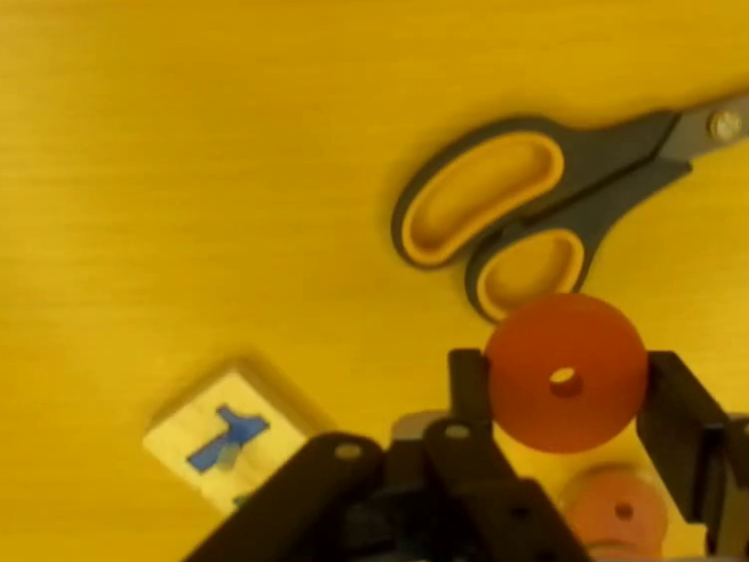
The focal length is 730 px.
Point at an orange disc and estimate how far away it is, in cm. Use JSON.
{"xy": [564, 354], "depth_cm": 15.9}
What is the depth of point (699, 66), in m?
0.240
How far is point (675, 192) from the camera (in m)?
0.259
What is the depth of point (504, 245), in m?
0.255
